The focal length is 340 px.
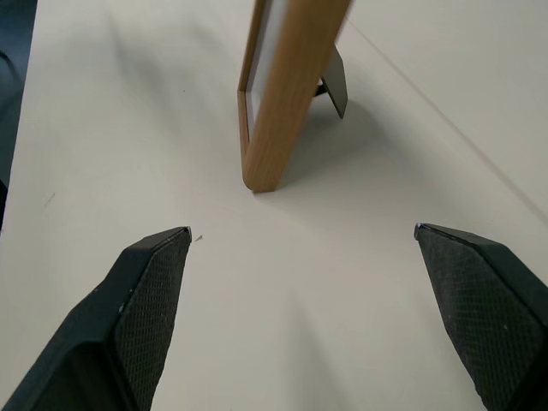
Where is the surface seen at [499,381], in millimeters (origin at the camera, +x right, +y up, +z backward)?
(45, -35, -66)

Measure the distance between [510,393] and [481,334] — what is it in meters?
0.011

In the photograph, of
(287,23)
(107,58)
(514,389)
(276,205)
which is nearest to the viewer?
(514,389)

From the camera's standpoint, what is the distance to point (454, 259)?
0.269 feet

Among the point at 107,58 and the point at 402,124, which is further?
the point at 107,58

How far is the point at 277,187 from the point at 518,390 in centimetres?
20.5

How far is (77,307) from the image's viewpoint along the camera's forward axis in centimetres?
6.1

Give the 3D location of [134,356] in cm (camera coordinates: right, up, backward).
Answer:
(-2.6, -2.8, -6.3)

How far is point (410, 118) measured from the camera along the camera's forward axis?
0.292 metres

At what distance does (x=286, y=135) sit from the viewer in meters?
0.212

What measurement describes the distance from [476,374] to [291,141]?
0.544 ft

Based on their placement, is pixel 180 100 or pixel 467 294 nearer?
pixel 467 294

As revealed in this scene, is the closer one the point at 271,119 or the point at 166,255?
the point at 166,255

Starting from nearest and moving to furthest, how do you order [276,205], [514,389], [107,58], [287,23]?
1. [514,389]
2. [287,23]
3. [276,205]
4. [107,58]

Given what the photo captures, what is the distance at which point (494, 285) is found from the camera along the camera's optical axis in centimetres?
6.7

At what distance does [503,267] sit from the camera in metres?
0.068

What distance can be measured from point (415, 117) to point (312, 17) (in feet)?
0.561

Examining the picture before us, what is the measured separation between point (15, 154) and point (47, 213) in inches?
3.91

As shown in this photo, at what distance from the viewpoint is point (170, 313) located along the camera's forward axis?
84 millimetres

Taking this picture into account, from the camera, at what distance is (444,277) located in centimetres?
8.7

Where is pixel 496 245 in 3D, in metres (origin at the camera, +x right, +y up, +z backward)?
(0.051, -0.009, -0.075)

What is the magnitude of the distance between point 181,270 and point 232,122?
0.233 metres

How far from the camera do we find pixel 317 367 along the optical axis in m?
0.175
